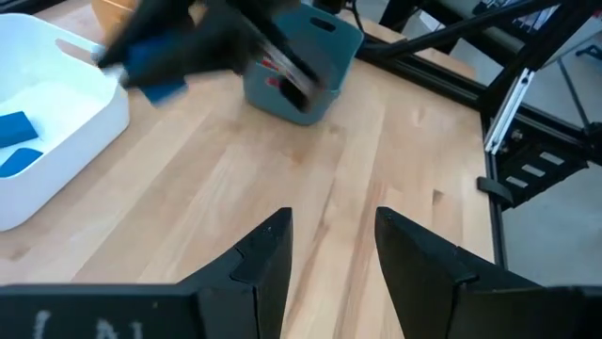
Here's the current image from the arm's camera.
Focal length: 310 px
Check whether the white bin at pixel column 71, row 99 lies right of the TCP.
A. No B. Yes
A
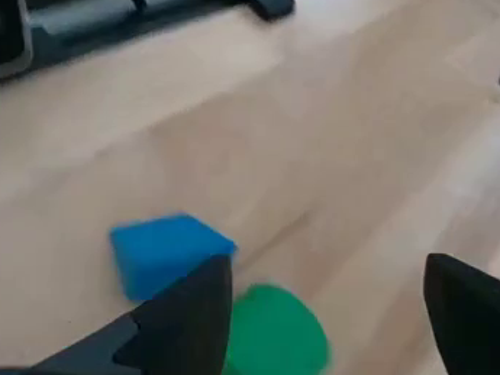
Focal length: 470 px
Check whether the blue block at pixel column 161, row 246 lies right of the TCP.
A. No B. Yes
A
